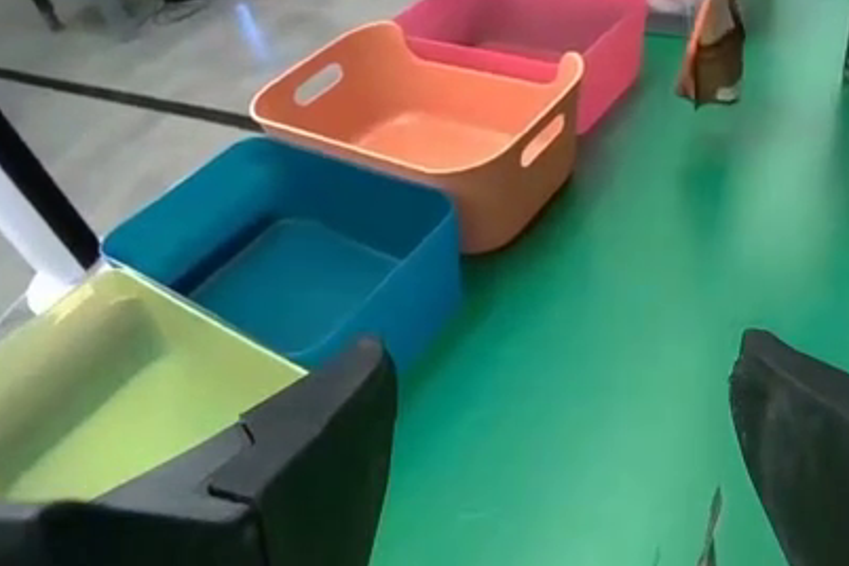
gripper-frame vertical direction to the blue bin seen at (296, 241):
down
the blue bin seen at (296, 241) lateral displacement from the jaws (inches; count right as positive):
-6.2
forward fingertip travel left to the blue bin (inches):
14.7
